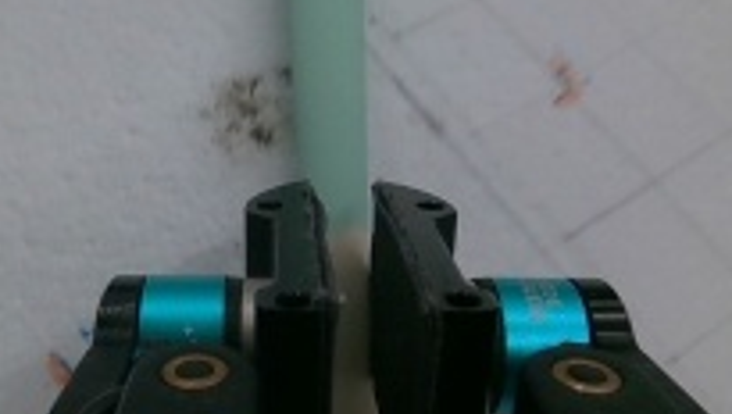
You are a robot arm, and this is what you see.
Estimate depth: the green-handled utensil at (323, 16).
13.0 centimetres from the camera.

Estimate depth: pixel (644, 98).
15.0 centimetres from the camera.

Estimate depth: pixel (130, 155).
12.7 centimetres from the camera.

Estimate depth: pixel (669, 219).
13.8 centimetres from the camera.

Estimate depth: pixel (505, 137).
14.1 centimetres from the camera.

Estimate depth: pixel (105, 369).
7.5 centimetres from the camera.

